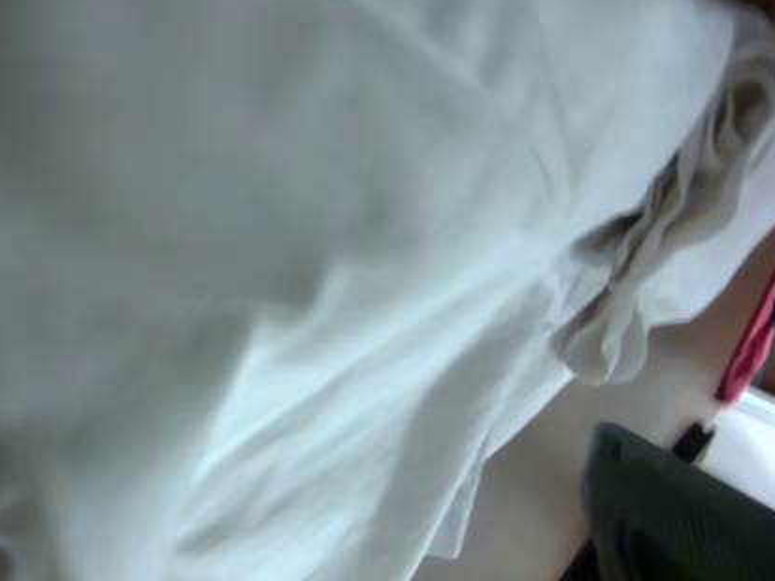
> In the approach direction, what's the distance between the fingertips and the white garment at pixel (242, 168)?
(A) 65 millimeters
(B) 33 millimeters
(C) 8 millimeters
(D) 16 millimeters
(B) 33 millimeters
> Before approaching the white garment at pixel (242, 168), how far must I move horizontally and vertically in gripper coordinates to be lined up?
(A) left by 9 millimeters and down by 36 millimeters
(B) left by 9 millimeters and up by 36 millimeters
(B) left by 9 millimeters and up by 36 millimeters
